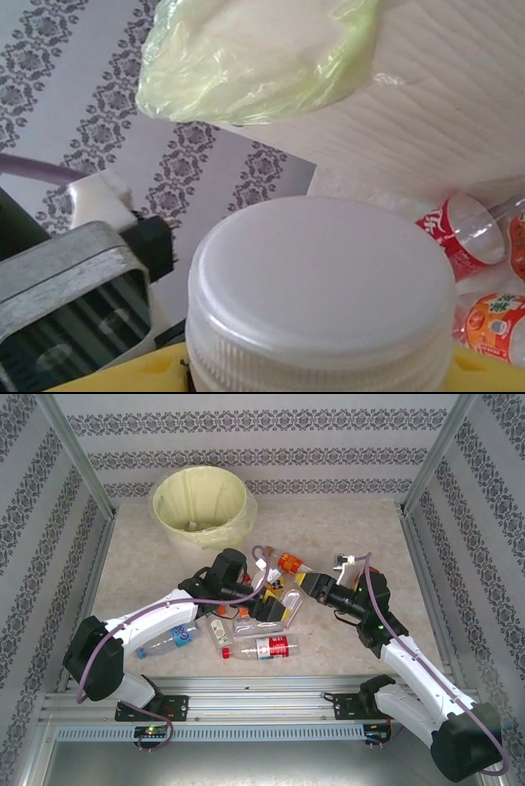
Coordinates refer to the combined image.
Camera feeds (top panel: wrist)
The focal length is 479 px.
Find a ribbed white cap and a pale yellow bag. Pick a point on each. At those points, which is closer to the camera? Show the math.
Ribbed white cap: pixel (322, 290), depth ~ 6.5 cm
Pale yellow bag: pixel (273, 24), depth ~ 27.2 cm
Comparison: 6.5 < 27.2
Closer: ribbed white cap
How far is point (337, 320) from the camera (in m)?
0.06
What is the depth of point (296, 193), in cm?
87.7
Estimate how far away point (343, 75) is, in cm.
29.6
